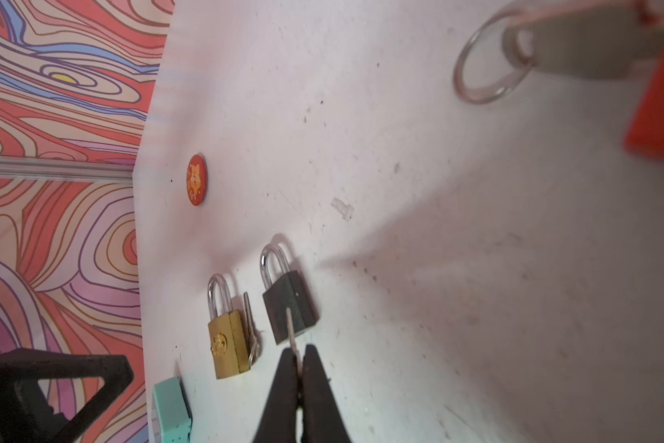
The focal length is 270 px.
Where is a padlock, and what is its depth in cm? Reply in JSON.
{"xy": [285, 294], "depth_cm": 14.7}
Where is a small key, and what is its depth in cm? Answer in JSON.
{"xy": [595, 35], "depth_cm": 6.5}
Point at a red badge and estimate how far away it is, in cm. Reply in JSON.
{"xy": [198, 171], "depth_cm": 27.8}
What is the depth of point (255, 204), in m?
0.196
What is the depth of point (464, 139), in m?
0.087
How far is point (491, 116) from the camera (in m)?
0.082
